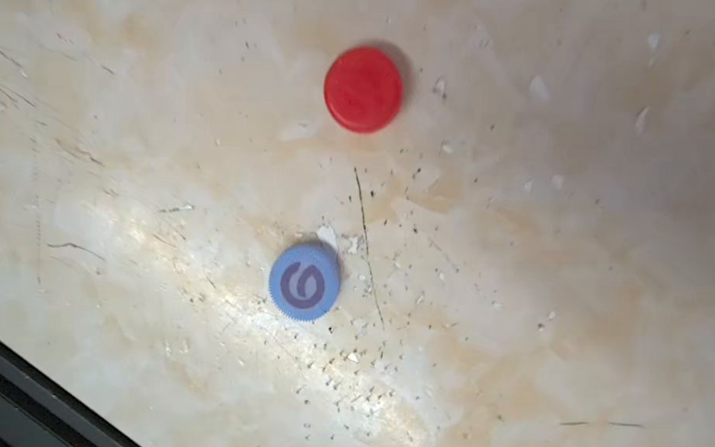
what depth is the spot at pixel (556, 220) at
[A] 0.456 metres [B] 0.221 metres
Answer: B
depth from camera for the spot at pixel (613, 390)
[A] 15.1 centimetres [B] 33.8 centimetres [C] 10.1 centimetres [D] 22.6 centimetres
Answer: D
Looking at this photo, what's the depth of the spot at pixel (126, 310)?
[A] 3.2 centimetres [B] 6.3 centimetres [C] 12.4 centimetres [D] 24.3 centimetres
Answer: D
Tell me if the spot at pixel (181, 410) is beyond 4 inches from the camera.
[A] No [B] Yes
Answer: B
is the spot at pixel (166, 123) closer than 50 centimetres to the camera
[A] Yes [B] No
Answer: A
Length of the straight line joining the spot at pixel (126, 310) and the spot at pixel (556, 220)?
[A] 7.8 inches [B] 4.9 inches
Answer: A
